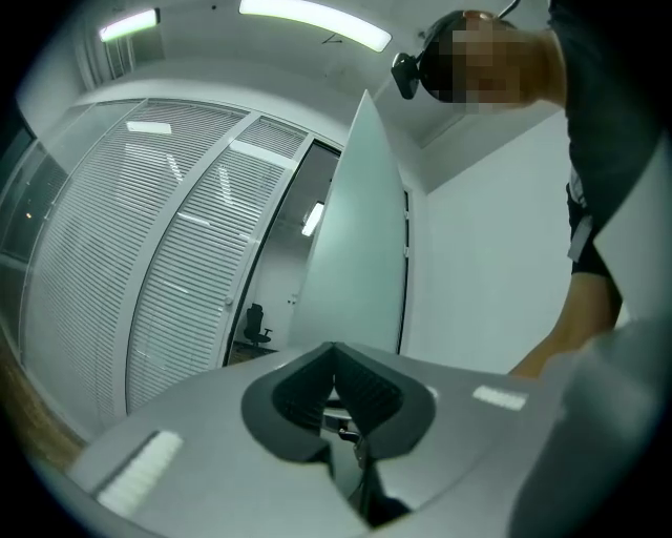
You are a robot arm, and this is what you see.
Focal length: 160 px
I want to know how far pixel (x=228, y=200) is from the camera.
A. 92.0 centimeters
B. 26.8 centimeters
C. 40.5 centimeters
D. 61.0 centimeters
D
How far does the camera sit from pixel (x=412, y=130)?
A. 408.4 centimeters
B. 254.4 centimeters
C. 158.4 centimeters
C
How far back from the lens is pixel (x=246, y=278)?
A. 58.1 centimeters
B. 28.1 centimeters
A
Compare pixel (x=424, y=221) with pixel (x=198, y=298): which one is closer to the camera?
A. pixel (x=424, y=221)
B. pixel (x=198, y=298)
B
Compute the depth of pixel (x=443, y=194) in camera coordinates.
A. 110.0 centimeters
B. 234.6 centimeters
A
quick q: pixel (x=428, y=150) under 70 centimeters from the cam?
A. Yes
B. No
B
